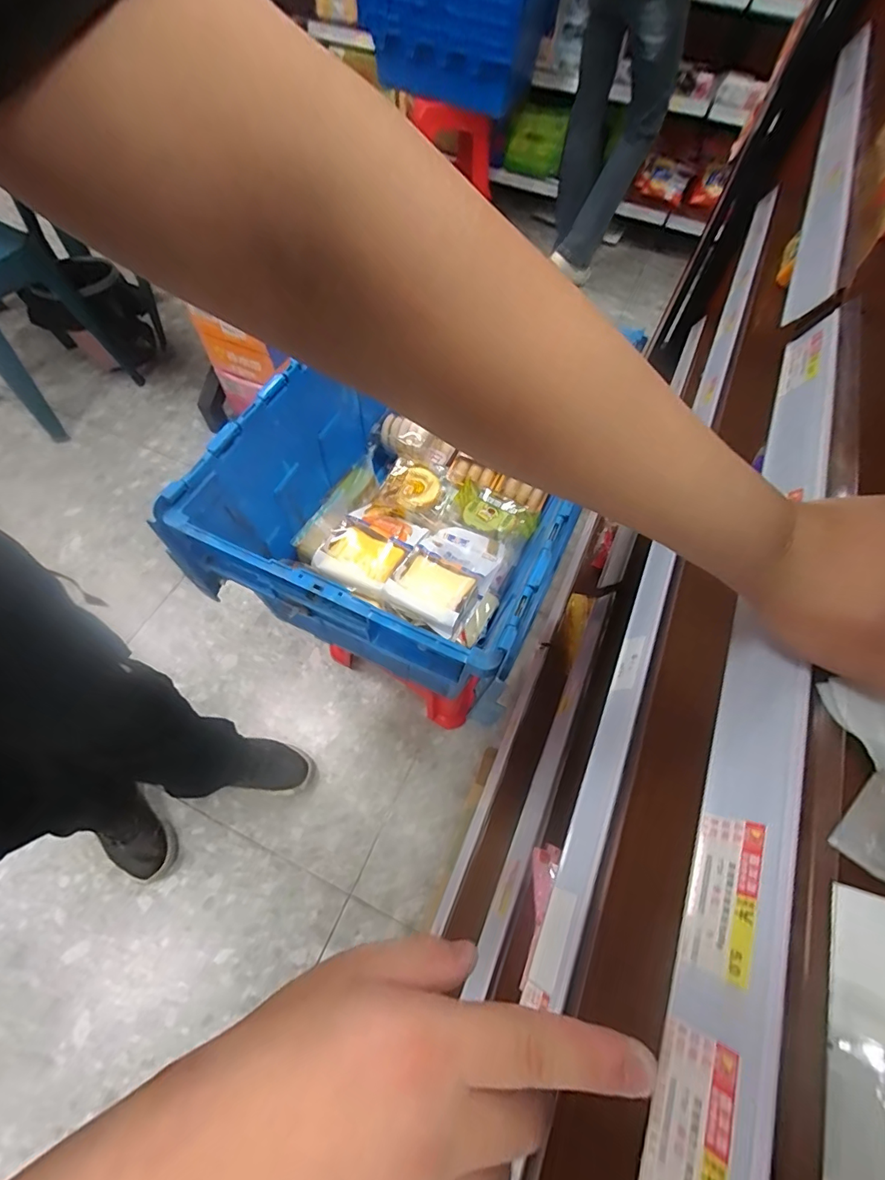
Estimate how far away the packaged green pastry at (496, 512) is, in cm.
82.4
